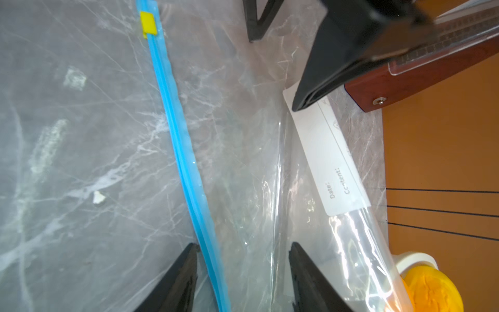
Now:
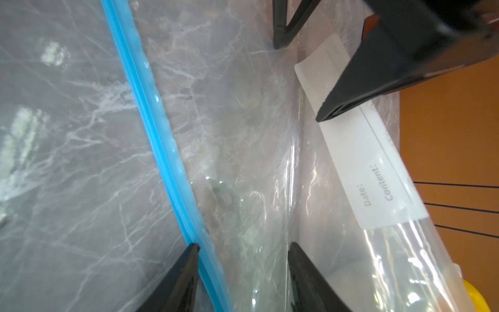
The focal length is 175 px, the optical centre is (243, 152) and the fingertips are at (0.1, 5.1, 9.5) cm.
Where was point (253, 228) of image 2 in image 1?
[250, 223]
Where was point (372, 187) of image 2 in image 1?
[336, 184]
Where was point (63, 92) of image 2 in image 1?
[136, 119]
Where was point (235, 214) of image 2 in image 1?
[236, 210]
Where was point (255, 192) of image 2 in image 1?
[253, 193]
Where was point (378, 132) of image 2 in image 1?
[338, 138]
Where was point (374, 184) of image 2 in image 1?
[337, 182]
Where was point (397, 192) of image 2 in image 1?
[352, 188]
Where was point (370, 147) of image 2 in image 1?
[333, 152]
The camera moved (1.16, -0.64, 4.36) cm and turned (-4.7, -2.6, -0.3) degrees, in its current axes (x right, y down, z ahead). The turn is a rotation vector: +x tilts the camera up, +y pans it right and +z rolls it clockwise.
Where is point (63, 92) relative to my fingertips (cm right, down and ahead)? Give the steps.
Match in image 1: (136, 119)
Lens distortion: small
Corrected for the turn = (136, 119) rotated by (4.7, 2.6, 0.3) degrees = (145, 104)
Parallax in x = 145 - 63 = 82 px
Pixels from centre = 145 - 243 = -98 px
Depth = (focal length · move right - pixels from centre · move ahead) / parallax = (175 · 1.16 - (-98) · 4.36) / 82 = (203 - (-427.28)) / 82 = 630.28 / 82 = 7.7 cm
Right of the camera = (x - centre x) · depth / focal length = (63 - 243) · 7.7 / 175 = -7.9 cm
Down from the camera = (y - centre y) · depth / focal length = (92 - 152) · 7.7 / 175 = -2.6 cm
From the fingertips = (right, down, depth) - fingertips = (-7.9, -2.6, 7.7) - (0.1, 5.1, 9.5) = (-8.0, -7.7, -1.8) cm
Between the fingers? no
